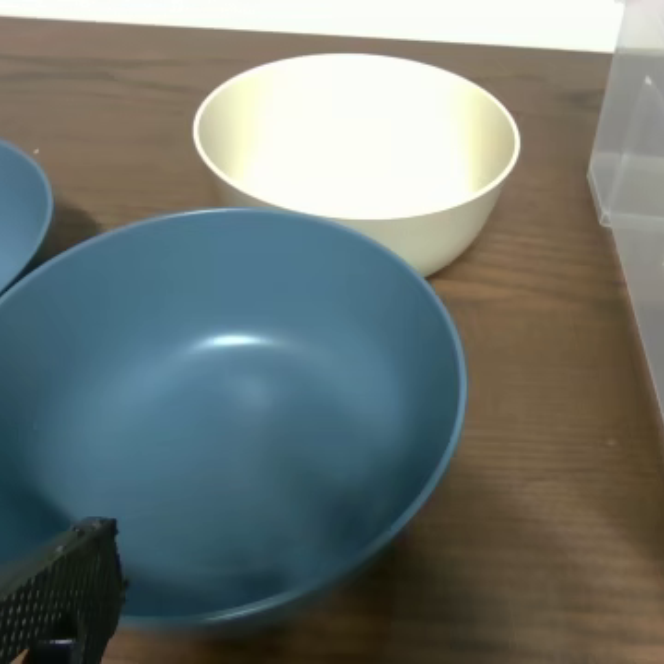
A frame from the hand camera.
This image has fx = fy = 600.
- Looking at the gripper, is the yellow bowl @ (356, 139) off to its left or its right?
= left
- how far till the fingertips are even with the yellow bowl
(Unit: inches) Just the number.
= 13.2
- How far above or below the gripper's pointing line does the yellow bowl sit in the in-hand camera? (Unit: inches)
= up: 0.6
